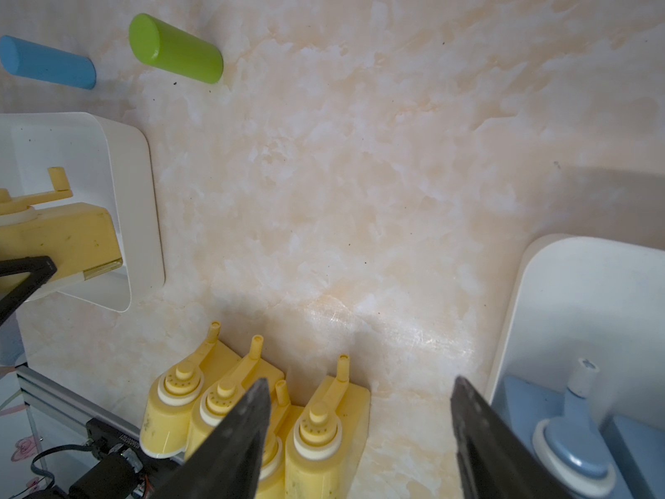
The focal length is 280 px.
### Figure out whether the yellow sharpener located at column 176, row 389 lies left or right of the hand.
Left

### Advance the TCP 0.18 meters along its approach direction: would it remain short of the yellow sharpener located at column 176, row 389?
No

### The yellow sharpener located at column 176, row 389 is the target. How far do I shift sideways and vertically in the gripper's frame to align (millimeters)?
Left: 158 millimeters; down: 124 millimeters

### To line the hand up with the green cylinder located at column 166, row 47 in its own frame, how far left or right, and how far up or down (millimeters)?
Left: 138 millimeters; up: 113 millimeters

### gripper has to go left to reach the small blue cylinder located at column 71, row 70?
Yes

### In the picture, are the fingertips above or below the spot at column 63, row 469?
Above

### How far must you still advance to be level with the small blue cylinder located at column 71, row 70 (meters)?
Around 0.250 meters

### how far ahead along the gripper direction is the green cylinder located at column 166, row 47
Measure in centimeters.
Around 16.6 centimeters

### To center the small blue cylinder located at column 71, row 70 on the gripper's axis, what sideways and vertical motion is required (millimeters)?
Left: 288 millimeters; up: 105 millimeters

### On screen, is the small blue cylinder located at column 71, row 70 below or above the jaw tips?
Above

